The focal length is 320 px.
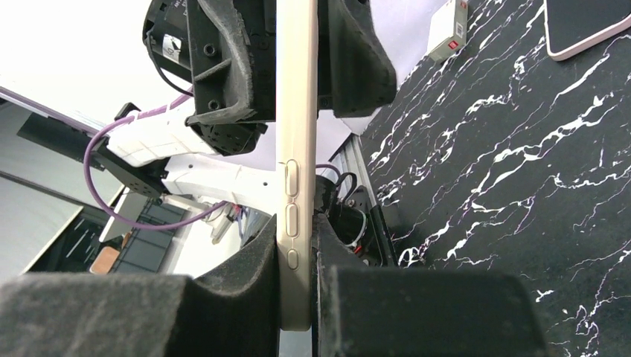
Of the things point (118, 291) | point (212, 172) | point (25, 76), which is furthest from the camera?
point (25, 76)

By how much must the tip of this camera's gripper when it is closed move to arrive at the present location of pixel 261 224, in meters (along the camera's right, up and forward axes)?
(-0.165, -0.119, 0.873)

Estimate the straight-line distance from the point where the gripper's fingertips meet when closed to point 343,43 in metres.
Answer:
0.091

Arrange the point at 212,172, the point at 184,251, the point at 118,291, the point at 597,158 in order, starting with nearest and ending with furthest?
the point at 118,291
the point at 597,158
the point at 212,172
the point at 184,251

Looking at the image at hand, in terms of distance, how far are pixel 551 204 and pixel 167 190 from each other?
499 millimetres

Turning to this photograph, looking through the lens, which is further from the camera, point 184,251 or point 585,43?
point 184,251

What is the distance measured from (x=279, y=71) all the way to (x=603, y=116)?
33.0cm

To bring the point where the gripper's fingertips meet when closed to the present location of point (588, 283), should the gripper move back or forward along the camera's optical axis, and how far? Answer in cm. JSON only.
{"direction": "forward", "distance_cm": 9.2}

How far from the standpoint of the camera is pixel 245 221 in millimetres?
1224

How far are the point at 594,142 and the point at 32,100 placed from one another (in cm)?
96.5

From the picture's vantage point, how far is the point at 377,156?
2.037 feet

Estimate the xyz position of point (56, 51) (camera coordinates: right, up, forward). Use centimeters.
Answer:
(-52.9, 26.5, 65.0)

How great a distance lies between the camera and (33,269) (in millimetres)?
2472

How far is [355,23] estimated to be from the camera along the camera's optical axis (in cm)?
15.4

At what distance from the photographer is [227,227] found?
143.2 centimetres

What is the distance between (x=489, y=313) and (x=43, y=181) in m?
3.571

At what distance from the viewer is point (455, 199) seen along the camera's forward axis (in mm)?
397

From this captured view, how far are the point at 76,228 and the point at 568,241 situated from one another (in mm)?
3329

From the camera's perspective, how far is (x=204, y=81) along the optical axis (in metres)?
0.178

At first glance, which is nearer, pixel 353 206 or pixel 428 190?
pixel 428 190

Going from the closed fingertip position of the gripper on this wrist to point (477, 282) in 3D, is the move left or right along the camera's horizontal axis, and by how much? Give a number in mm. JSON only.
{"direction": "right", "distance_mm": 25}

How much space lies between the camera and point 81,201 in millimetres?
2765

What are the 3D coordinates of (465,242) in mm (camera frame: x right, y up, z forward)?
(165, -67, 355)

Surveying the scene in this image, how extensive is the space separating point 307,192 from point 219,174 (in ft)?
1.362

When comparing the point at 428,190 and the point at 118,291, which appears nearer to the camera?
the point at 118,291

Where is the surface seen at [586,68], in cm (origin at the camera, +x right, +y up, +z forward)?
(27.3, 11.5, 32.2)

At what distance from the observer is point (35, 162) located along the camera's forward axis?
2.760 metres
